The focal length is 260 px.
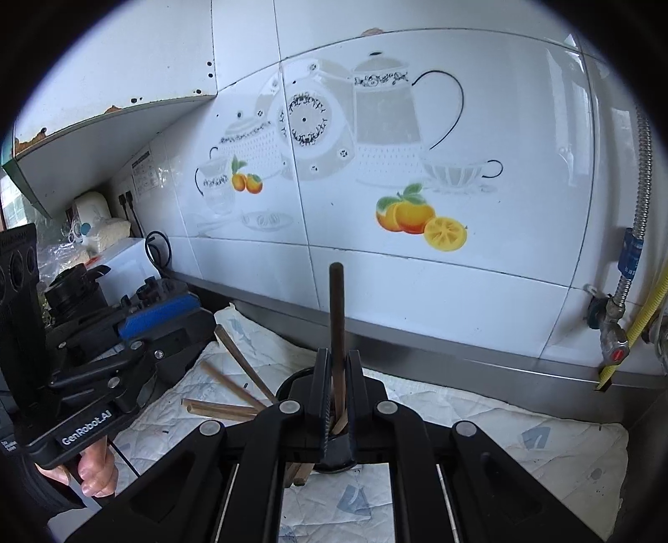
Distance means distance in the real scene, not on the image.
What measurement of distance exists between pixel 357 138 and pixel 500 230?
17.2cm

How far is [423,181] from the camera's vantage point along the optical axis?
8.92 inches

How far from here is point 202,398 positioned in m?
0.389

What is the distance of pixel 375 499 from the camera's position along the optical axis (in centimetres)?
23.6

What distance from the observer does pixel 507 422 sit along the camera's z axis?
25.5cm

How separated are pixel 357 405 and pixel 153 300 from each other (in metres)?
0.470

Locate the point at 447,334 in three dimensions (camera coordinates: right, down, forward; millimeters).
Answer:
(145, 59, 305)

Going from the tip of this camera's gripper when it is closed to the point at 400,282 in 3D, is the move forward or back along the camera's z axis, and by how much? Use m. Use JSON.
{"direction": "forward", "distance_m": 0.173}

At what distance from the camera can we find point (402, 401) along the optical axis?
0.347 metres

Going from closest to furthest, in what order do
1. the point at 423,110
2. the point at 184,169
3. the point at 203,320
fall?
the point at 203,320 → the point at 423,110 → the point at 184,169

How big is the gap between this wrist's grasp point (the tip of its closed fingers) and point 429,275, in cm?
19.0

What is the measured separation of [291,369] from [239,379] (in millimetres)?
100

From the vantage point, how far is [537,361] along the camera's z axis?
9.58 inches

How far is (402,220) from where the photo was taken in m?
0.260

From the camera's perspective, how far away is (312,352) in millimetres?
408

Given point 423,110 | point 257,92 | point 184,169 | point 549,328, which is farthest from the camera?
point 184,169

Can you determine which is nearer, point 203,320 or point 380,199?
point 203,320

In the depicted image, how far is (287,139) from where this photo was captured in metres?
0.269

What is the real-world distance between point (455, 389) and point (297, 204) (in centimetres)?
32.6

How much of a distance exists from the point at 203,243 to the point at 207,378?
0.269 meters

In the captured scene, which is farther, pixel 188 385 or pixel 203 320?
pixel 188 385

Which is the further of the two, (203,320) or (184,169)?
(184,169)

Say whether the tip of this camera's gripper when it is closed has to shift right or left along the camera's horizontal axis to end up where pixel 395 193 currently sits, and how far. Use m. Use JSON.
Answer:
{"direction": "right", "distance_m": 0.061}

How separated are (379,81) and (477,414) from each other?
0.414 metres

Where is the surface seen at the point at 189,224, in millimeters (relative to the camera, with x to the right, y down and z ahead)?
(-306, -133, 464)

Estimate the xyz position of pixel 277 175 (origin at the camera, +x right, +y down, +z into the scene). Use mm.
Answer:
(-75, -146, 302)

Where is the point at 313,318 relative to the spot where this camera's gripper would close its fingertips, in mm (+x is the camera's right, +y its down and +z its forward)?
(-34, 9, 258)
